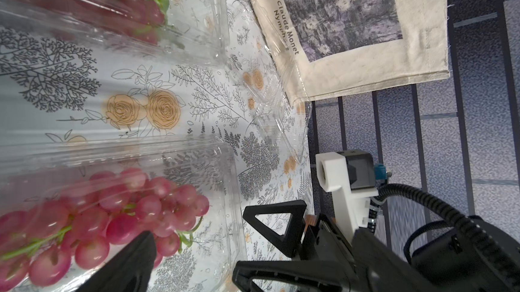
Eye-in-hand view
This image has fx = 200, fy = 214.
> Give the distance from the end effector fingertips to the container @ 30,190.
14.5 cm.
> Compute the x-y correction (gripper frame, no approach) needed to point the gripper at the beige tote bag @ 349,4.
15.7 cm to the right and 10.0 cm up.
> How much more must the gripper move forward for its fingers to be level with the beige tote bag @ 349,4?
30.7 cm.
